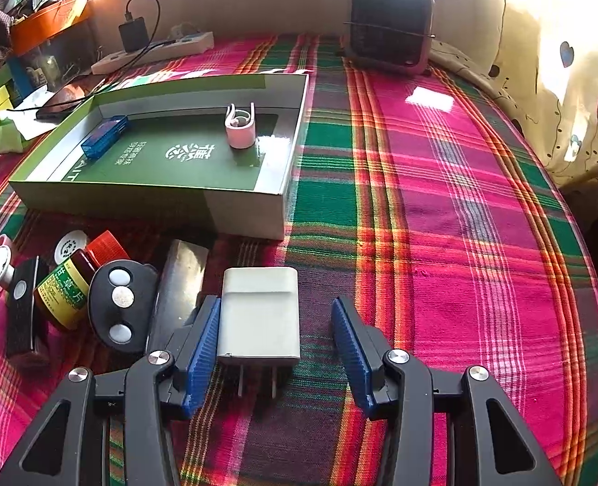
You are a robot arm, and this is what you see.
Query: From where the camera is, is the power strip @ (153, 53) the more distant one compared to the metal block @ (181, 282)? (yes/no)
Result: Yes.
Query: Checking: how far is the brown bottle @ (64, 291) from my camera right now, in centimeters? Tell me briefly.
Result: From the viewpoint of this photo, the brown bottle @ (64, 291) is 9.8 centimeters away.
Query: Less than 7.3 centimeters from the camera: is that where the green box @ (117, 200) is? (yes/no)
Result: No.
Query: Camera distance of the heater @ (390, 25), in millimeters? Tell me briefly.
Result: From the lens, the heater @ (390, 25) is about 260 millimeters away.
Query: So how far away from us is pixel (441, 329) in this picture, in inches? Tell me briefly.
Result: Pixel (441, 329) lies at roughly 4.8 inches from the camera.
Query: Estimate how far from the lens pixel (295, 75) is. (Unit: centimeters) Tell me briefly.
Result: Pixel (295, 75) is at a depth of 20.6 centimeters.
